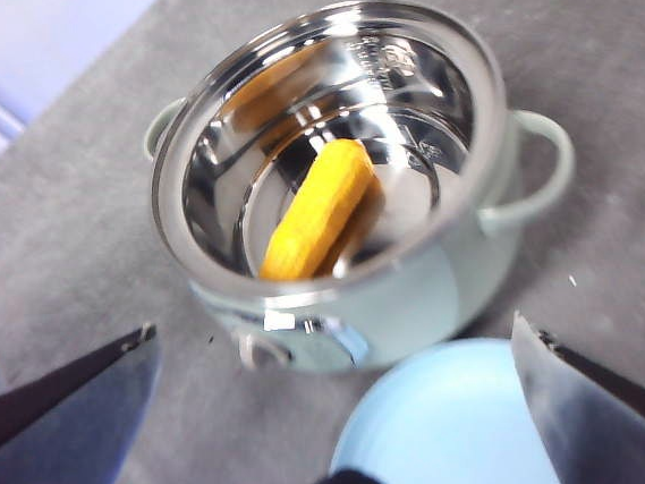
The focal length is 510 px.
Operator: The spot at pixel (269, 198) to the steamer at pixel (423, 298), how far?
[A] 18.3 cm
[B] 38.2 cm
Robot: [A]
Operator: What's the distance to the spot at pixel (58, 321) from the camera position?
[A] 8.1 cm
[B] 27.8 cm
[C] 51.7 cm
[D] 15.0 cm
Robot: [C]
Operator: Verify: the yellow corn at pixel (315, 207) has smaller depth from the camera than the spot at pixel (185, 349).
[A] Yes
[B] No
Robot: [A]
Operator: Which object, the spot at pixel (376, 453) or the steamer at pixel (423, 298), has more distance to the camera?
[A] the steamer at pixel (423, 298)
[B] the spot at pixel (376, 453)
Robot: [B]
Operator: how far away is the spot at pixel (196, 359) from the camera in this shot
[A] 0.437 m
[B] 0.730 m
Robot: [A]
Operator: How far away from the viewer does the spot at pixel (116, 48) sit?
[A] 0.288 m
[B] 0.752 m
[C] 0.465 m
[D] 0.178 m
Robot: [B]
